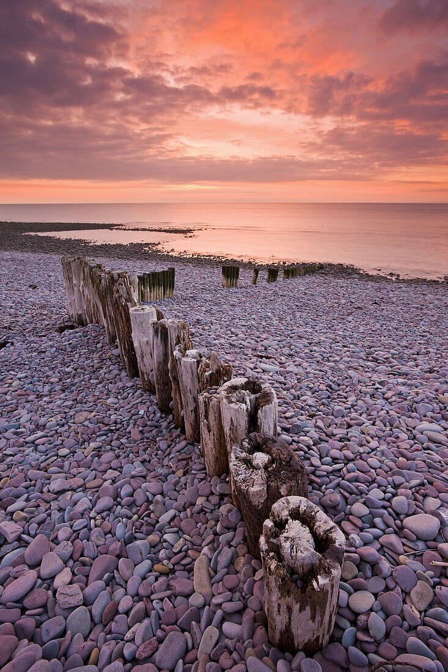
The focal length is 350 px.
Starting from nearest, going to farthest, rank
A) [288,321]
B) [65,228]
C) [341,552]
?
1. [341,552]
2. [288,321]
3. [65,228]

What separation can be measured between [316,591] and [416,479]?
165 centimetres

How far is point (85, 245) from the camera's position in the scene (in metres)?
28.5

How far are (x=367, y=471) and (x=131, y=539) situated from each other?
6.33 ft

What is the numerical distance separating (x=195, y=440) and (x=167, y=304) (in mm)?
6777

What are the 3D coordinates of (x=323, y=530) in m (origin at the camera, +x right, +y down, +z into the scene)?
(0.50, 0.98, 1.79)

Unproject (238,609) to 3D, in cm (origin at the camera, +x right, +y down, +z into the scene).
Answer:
(9, 159, 206)

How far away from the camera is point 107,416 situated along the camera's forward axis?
4.05 m

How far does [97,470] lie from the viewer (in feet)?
10.6

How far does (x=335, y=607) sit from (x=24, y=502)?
2.43 m

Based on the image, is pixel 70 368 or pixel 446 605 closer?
pixel 446 605

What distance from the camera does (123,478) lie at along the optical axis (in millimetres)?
3117

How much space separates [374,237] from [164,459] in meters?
39.3

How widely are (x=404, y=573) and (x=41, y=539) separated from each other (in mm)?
2408

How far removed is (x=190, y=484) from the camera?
299cm

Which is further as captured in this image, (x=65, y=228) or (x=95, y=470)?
(x=65, y=228)

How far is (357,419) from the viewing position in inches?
149

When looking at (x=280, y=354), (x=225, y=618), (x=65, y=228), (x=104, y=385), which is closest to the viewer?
(x=225, y=618)

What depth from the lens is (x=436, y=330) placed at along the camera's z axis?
317 inches

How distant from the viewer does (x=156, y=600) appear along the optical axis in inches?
84.9

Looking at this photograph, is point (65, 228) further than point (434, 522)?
Yes

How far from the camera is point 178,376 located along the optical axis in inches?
137

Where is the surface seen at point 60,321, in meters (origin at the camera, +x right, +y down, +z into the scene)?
(-3.54, -0.31, 7.66)
